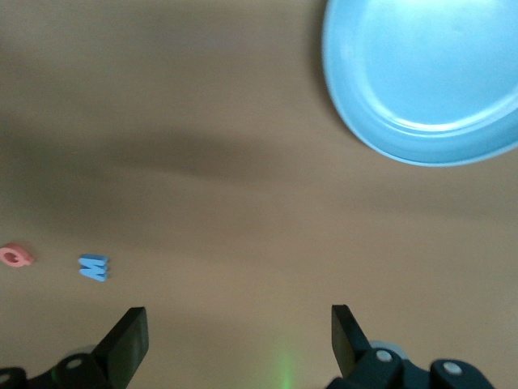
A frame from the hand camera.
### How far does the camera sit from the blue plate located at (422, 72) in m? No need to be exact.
That's 0.24 m.

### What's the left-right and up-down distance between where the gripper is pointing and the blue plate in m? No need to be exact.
About 0.14 m to the right and 0.15 m up.

